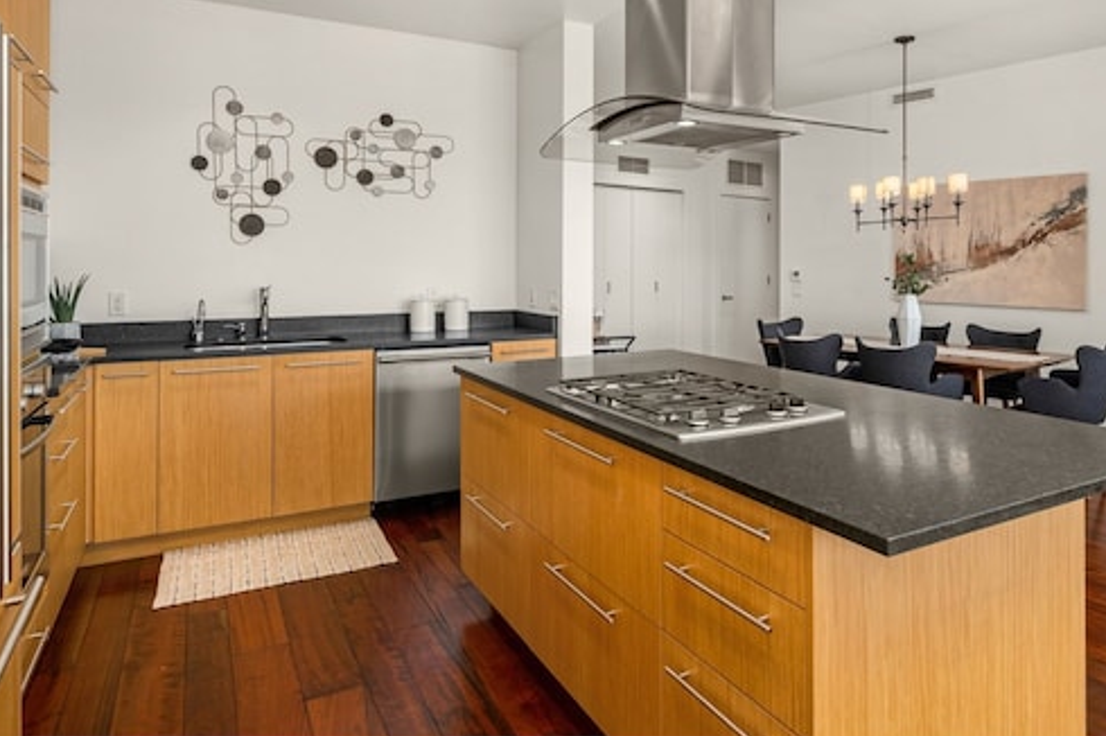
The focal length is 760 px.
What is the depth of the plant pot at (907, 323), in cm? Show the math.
Edge pixels: (906, 293), (912, 346)
Real size: about 33.8 cm
Size in the image = sqrt((912 - 906)^2 + (346 - 293)^2) = 53 px
Depth = focal length * real size / size in the image = 760 * 33.8 / 53 = 484.7 cm
